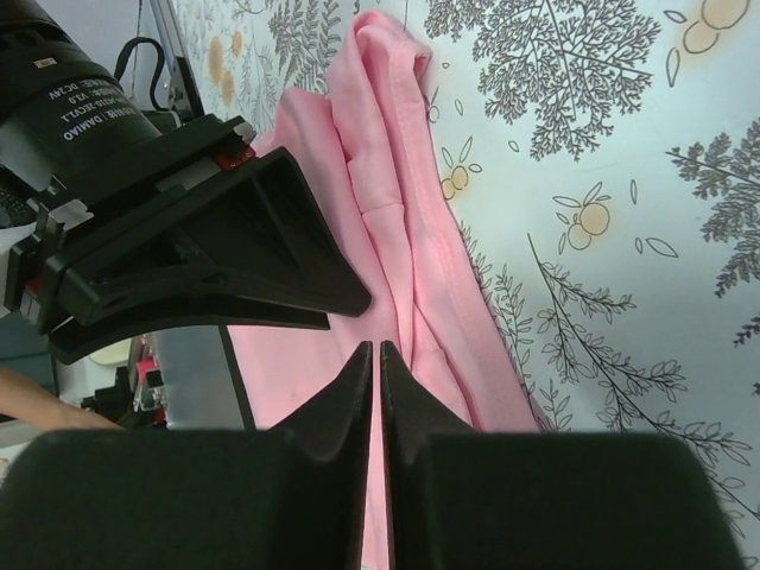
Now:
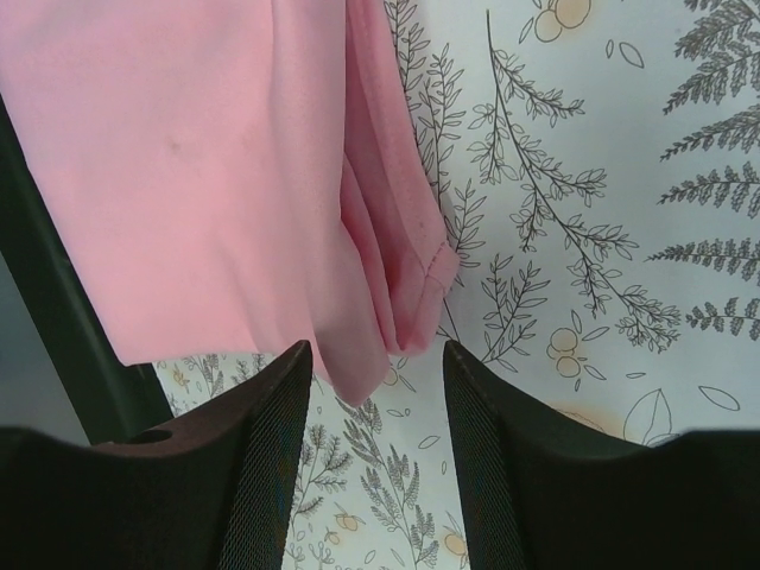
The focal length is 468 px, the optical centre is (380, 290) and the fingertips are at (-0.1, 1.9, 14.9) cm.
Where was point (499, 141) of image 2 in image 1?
[567, 342]
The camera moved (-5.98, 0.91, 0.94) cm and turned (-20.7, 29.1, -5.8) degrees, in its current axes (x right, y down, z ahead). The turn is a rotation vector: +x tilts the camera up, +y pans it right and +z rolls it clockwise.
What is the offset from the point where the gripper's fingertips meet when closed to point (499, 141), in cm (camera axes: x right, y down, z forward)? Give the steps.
Match in image 1: (567, 342)
Lens distortion: small
Corrected for the turn = (567, 342) rotated by (20.7, -29.1, 5.8) degrees = (322, 175)
Disparity in x = 322 - 499 = -177 px
Pixels from centre = 322 - 380 = -58 px
Depth = (focal length * move right - pixels from centre * move ahead) / disparity = (468 * (-5.98) - (-58) * 0.94) / (-177) = (-2798.64 - (-54.52)) / (-177) = -2744.12 / (-177) = 15.5 cm
Right of the camera = (x - centre x) * depth / focal length = (499 - 380) * 15.5 / 468 = 3.9 cm
Down from the camera = (y - centre y) * depth / focal length = (141 - 290) * 15.5 / 468 = -4.9 cm
From the fingertips = (right, down, depth) - fingertips = (3.9, -4.9, 15.5) - (-0.1, 1.9, 14.9) = (4.0, -6.8, 0.6) cm
Between the fingers? no
